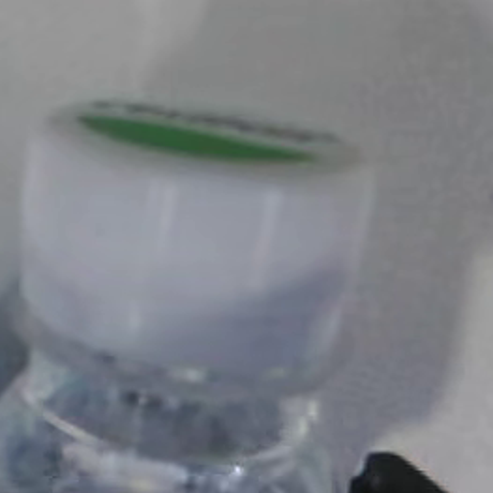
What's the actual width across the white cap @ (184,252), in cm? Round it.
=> Roughly 4 cm.
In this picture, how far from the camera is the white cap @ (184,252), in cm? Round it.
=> The white cap @ (184,252) sits about 10 cm away.
